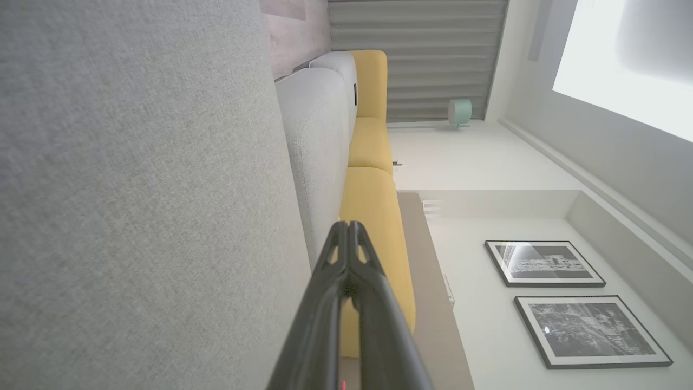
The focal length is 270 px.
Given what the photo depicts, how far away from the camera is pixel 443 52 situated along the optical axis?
3.273 m

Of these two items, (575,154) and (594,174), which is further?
(575,154)

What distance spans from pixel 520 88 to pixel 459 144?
3.961ft

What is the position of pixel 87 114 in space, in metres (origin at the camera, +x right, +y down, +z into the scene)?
(-0.115, -0.041, 0.112)

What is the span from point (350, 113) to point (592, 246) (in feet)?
6.428

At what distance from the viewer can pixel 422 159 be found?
2626 millimetres

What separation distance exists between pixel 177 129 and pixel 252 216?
116 millimetres

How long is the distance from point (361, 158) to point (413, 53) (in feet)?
7.416

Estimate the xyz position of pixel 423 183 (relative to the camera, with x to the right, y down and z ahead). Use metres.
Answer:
(0.649, -0.193, 2.216)

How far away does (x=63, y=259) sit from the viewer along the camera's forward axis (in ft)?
0.342

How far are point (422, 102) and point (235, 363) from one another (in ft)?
12.801

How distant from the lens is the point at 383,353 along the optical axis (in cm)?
5.8

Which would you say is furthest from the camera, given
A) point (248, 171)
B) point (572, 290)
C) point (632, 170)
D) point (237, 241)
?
point (632, 170)

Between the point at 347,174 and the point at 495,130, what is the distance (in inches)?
99.87

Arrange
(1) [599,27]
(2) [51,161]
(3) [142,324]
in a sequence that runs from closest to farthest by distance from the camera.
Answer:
(2) [51,161] → (3) [142,324] → (1) [599,27]

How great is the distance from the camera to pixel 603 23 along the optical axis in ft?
6.585

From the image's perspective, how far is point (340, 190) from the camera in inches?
45.42

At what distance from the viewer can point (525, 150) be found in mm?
2726

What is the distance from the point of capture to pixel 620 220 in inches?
64.49

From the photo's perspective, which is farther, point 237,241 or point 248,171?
point 248,171

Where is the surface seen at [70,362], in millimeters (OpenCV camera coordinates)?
(-120, 68, 107)

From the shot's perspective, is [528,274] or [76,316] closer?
[76,316]

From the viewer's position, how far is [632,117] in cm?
179.5
